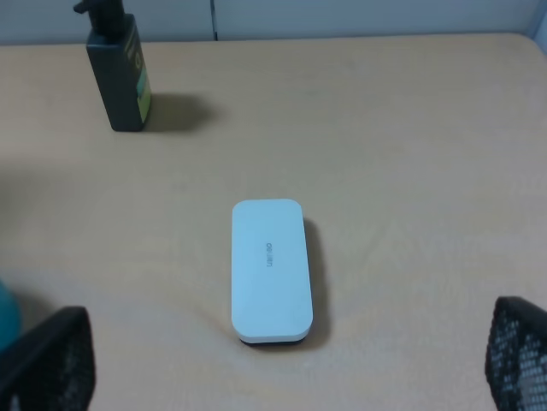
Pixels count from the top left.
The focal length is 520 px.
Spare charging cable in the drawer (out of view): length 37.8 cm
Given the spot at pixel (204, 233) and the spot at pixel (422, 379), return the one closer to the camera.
The spot at pixel (422, 379).
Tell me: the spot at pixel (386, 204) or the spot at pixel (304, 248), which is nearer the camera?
The spot at pixel (304, 248).
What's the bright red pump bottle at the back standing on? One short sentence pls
The pump bottle is dark, nearly black, not red, and it's standing on the beige tabletop.
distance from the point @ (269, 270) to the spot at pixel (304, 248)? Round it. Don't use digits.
Three centimetres.
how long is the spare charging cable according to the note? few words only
37.8 cm
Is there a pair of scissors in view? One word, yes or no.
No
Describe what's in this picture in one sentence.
A light blue rounded box lies on a beige tabletop with a dark pump bottle behind it, part of a blue object at the left edge, and dark gripper fingers at both sides.
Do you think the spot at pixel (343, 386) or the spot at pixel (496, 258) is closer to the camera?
The spot at pixel (343, 386).
